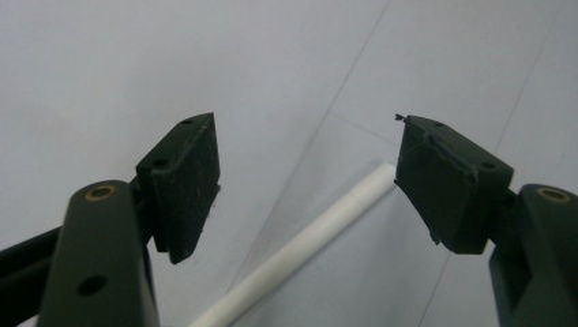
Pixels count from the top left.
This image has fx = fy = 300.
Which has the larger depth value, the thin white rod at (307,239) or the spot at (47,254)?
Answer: thin white rod at (307,239)
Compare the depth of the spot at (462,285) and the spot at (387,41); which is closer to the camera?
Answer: spot at (462,285)
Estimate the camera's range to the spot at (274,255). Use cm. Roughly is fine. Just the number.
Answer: 16
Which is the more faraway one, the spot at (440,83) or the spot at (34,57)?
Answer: spot at (34,57)
